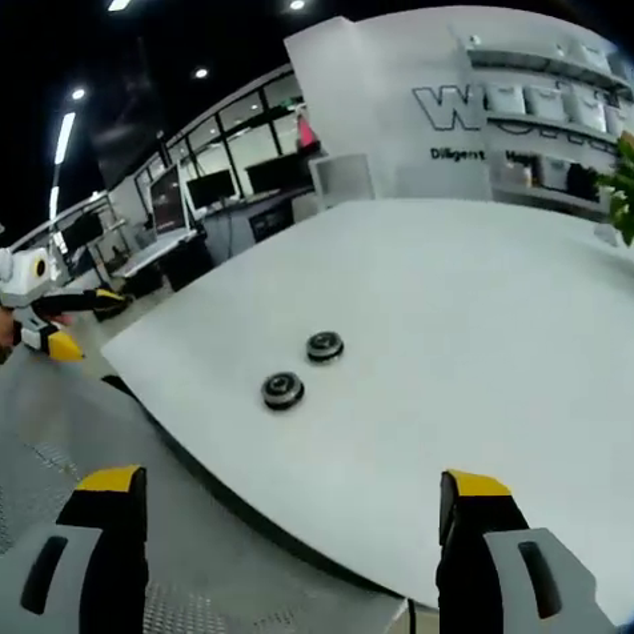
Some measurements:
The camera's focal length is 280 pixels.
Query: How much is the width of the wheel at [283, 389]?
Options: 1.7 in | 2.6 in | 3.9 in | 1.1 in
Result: 1.7 in
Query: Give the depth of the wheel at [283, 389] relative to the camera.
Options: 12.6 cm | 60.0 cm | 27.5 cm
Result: 27.5 cm
